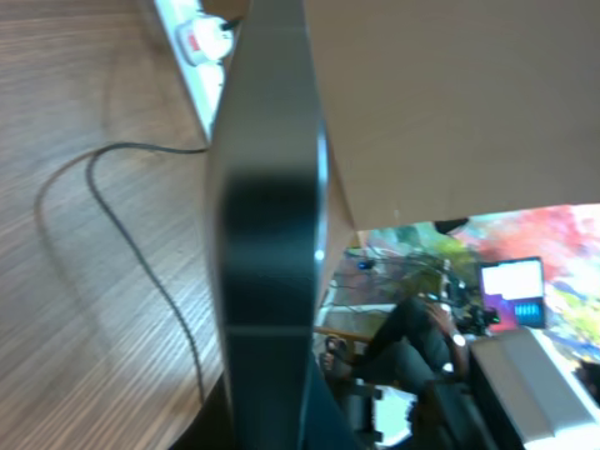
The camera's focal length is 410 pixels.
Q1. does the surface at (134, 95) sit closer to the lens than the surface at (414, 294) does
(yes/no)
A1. yes

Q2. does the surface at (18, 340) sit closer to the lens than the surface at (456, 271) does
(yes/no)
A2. yes

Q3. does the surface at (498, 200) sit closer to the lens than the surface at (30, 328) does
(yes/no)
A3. no

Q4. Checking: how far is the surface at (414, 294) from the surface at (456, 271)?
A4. roughly 26.9 cm

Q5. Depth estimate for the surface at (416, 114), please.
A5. roughly 80.0 cm

